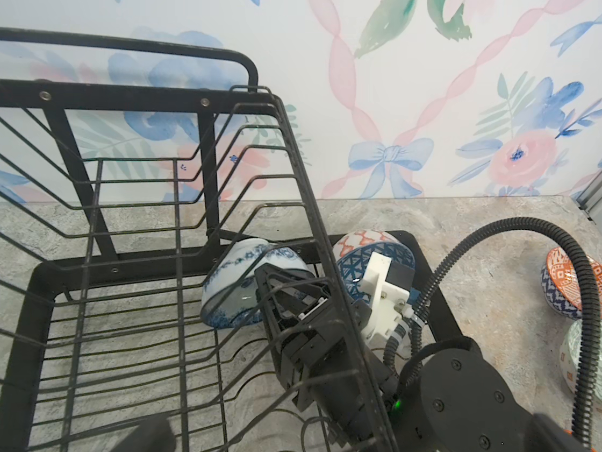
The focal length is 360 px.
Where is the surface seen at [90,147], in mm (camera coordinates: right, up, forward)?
(-252, 90, 482)

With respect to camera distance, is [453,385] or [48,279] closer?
[453,385]

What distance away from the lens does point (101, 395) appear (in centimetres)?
35.1

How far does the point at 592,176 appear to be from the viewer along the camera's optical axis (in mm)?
684

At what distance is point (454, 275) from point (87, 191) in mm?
464

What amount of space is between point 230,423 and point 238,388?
0.03 metres

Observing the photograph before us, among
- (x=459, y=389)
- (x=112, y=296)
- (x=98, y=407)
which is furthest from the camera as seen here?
(x=112, y=296)

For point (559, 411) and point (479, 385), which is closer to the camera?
point (479, 385)

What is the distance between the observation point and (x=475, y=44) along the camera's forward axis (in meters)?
0.45

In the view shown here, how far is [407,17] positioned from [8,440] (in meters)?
0.52

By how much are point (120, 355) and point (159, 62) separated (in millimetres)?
288

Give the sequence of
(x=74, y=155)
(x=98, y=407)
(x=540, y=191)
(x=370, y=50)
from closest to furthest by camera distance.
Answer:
(x=74, y=155), (x=98, y=407), (x=370, y=50), (x=540, y=191)

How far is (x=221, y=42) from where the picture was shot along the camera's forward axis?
41.3cm

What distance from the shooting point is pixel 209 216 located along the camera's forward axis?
0.37 m

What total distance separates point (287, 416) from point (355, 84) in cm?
37.5

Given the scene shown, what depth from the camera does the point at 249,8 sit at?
1.287ft

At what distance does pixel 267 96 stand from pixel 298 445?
0.30 metres

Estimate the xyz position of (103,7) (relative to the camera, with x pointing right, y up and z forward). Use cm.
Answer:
(-18.5, 19.6, 37.6)

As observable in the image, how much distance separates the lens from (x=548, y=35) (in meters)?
0.46

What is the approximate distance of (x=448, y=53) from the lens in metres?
0.46

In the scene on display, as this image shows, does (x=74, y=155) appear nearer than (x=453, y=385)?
No

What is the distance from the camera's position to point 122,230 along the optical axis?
49.4 centimetres

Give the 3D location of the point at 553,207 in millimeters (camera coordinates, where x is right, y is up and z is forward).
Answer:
(515, 34, 668)
